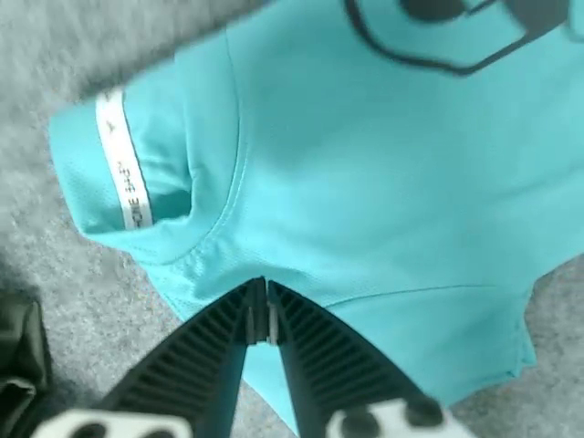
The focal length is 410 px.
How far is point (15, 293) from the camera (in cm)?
19.6
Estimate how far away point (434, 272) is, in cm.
17.3
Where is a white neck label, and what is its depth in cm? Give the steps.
Position in the image: (123, 160)
Opposite edges: (106, 92), (138, 228)
Span in pixels = sqrt((138 - 106)^2 + (228 - 92)^2) = 140 px
True span: about 5.1 cm
Distance = focal length * true span / span in pixels = 410 * 5.1 / 140 = 14.9 cm
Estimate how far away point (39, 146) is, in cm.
17.4
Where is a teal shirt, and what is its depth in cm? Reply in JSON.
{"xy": [383, 163], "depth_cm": 15.7}
